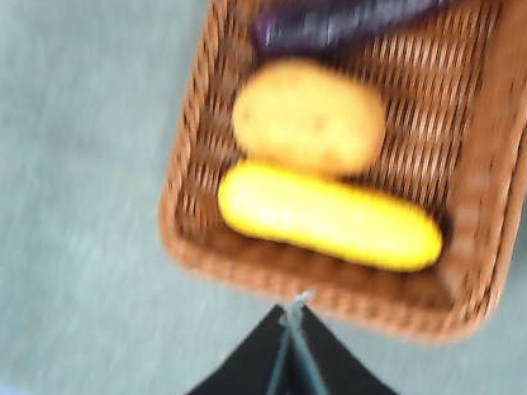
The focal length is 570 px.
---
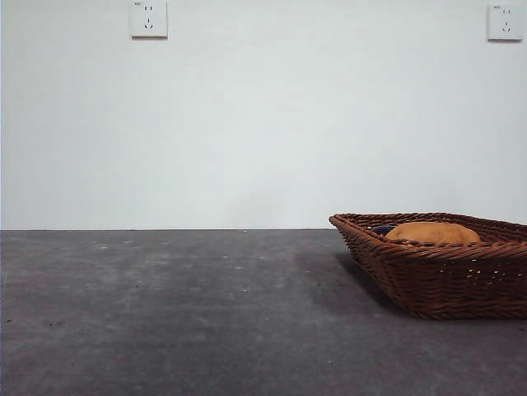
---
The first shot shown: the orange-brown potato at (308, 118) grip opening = 2.3 inches
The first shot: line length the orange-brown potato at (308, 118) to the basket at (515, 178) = 4.4 inches
